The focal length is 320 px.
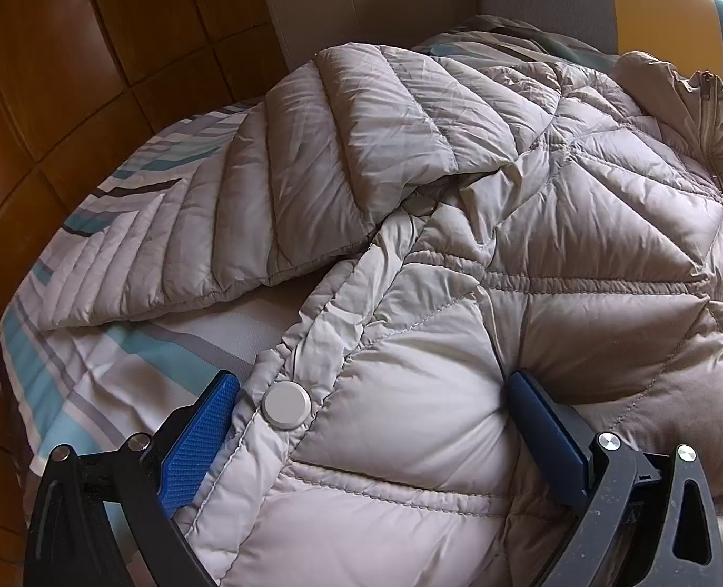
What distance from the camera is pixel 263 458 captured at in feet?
0.266

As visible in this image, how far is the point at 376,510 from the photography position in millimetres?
72

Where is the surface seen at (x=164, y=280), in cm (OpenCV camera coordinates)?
(-12.0, -0.7, 17.1)

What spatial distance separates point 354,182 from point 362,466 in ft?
0.345

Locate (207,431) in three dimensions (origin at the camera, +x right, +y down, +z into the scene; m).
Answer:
(-0.046, 0.041, 0.082)

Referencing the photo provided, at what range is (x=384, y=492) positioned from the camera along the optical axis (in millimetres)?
76

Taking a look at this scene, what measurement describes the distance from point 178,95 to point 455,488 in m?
1.302

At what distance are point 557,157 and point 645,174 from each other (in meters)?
0.058

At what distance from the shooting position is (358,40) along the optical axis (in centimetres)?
105.0

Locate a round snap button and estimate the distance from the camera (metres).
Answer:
(284,406), 0.089 metres

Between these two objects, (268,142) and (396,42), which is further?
(396,42)

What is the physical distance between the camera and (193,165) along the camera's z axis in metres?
0.307

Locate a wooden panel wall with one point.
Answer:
(57,63)

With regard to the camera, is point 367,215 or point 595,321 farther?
point 367,215

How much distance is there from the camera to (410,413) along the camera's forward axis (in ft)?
0.271

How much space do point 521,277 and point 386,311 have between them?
0.047m

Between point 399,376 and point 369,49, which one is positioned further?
point 369,49

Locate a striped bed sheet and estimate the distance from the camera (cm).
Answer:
[110, 369], 15.3 cm

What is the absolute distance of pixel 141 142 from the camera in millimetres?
824

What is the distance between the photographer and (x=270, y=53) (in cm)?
115.9
